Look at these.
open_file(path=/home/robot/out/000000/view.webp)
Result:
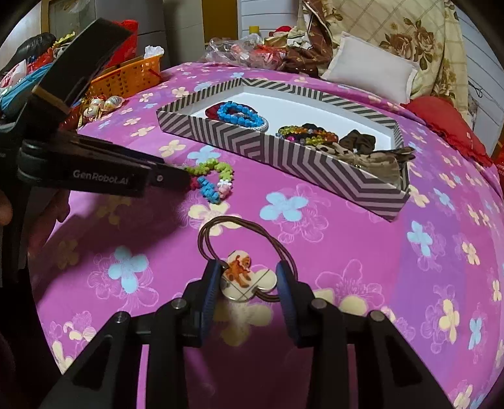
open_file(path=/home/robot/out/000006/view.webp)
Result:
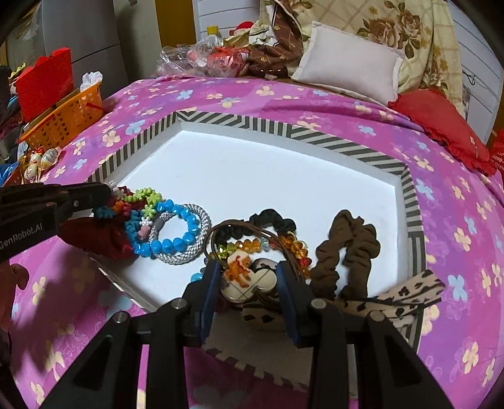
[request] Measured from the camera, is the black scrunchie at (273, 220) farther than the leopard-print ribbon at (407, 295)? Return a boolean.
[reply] true
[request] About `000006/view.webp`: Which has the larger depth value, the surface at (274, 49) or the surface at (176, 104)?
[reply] the surface at (274, 49)
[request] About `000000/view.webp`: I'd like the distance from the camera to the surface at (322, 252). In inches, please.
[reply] 5.2 inches
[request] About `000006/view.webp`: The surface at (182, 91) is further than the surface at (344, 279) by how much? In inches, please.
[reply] 11.7 inches
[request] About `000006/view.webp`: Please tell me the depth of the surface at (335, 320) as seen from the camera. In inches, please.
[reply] 2.3 inches
